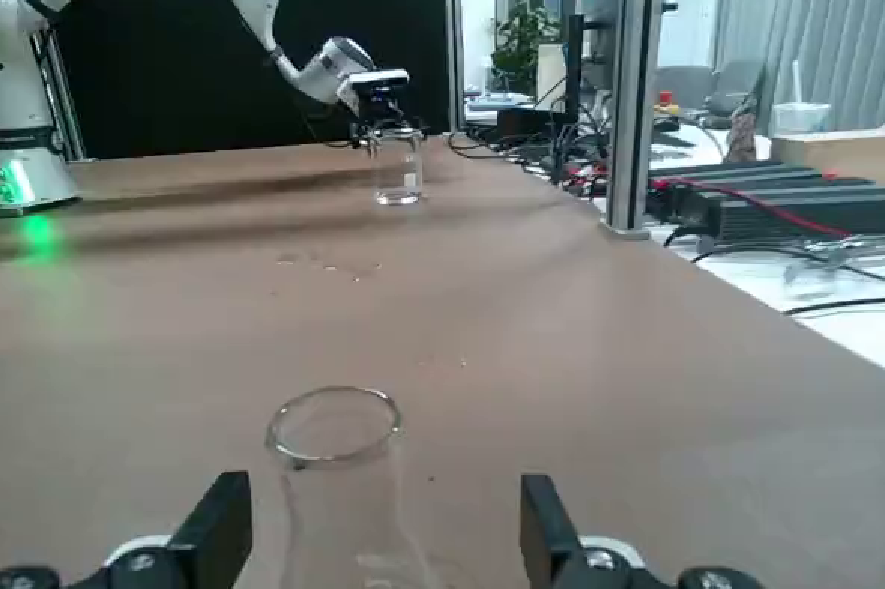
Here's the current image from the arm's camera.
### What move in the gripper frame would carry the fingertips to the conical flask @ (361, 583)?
left by 0.8 in, down by 4.0 in, forward by 4.3 in

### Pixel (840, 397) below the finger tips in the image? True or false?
false

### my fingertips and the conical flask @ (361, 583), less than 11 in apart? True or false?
true

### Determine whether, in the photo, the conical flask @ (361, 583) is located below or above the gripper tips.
below

